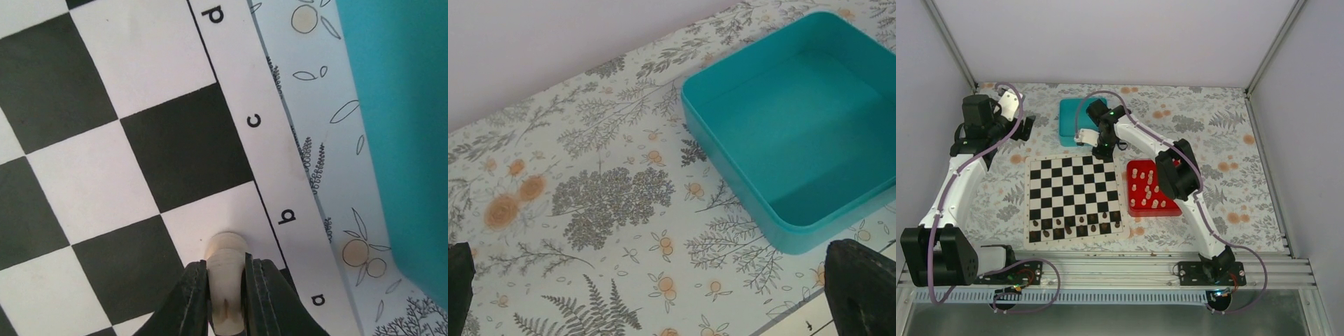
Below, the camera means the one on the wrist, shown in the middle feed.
Fingertips to the teal box located at <825, 128>, what's the distance (centimeters)?
33.5 cm

